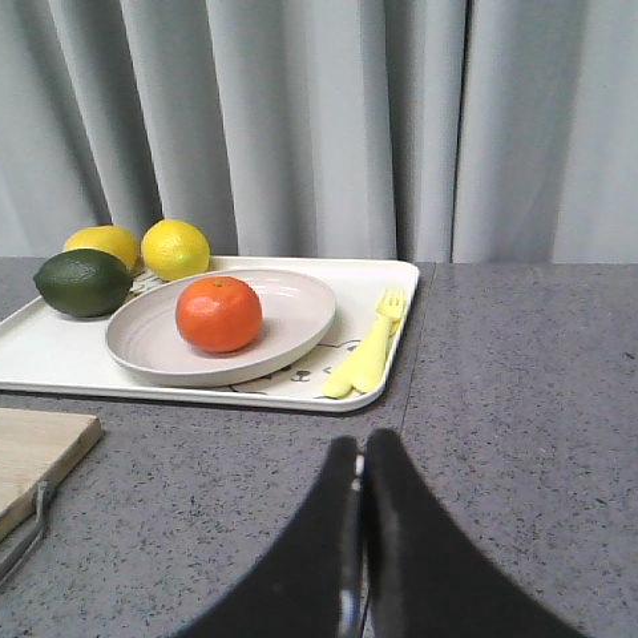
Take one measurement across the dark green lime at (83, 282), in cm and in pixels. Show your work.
True span: about 6.4 cm
Edge pixels: (83, 249), (83, 317)
Span in the image = 317 - 249 = 68 px
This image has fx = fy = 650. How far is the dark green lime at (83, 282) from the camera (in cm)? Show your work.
Distance from the camera = focal length * true span / span in the image = 650 * 6.4 / 68 = 61.2 cm
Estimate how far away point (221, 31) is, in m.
0.651
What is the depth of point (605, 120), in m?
0.637
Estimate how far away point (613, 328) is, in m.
0.561
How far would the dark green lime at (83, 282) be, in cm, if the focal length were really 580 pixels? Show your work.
Distance from the camera = focal length * true span / span in the image = 580 * 6.4 / 68 = 54.6 cm
